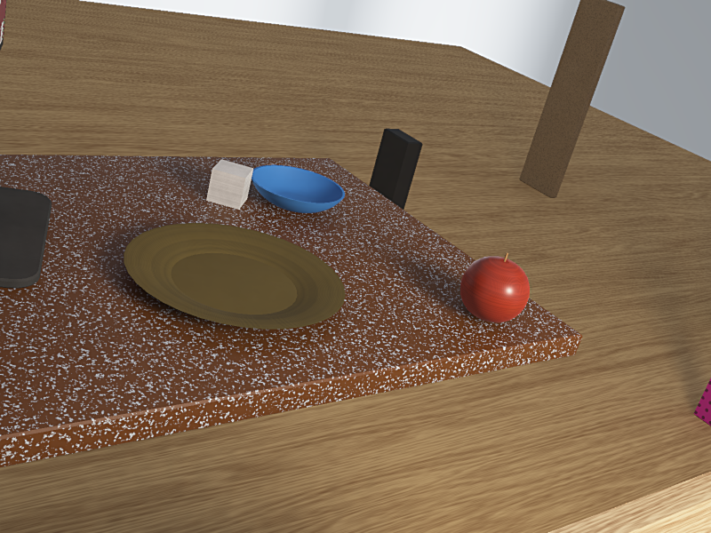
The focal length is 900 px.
(1) Estimate how far the point at [138, 219] lies from the bowl at pixel [296, 188] in the physical scene. [inches]
Solution: around 10.7 inches
(2) Find the distance between the bowl at pixel [296, 188] and the camera. [inches]
Solution: around 49.2 inches
(3) Depth check: which is nearer the camera, the point at [153, 475] or the cube at pixel [229, 184]?
Solution: the cube at pixel [229, 184]
(4) Calculate the distance from the cube at pixel [229, 184] to the plate at pixel [234, 275]. [inches]
Solution: around 8.1 inches
(5) From where this photo was taken, how far away is the plate at pixel [234, 275] (inches)?
Solution: around 38.2 inches
(6) Compare the depth of the point at [517, 82] and the point at [516, 282]. Which is farther?
Solution: the point at [517, 82]
